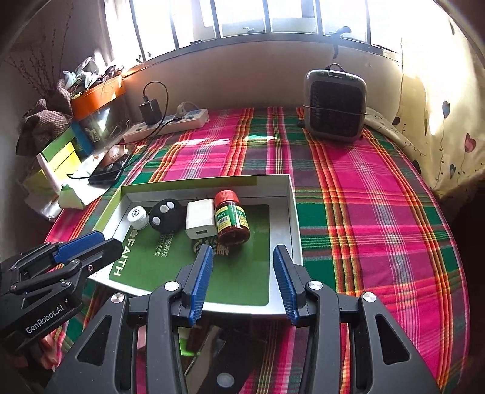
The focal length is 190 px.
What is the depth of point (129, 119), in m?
0.577
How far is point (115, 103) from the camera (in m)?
0.476
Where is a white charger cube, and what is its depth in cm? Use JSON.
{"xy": [201, 223], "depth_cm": 18.8}
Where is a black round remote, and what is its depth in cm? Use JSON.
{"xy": [166, 215], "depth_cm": 20.6}
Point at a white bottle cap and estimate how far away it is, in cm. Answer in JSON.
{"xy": [138, 216], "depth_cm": 20.9}
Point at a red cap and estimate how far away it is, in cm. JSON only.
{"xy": [226, 197], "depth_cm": 19.5}
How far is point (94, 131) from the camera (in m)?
0.454
